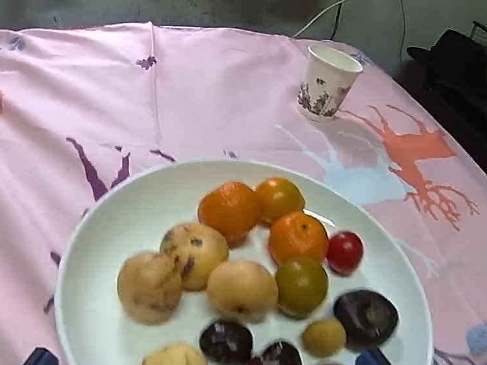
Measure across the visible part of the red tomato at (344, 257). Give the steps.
Physical size ≈ 3.5 cm
Edge pixels: (341, 275), (349, 230)
Size in pixels = √((349 − 341)² + (275 − 230)²) = 46 px
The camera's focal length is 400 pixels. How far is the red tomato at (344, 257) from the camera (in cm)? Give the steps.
Depth = focal length × physical size / size in pixels = 400 × 3.5 / 46 = 30.4 cm
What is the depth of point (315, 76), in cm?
43.9
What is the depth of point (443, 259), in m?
0.335
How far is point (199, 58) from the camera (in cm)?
54.3
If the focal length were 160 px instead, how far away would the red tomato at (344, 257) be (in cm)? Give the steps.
Depth = focal length × physical size / size in pixels = 160 × 3.5 / 46 = 12.2 cm
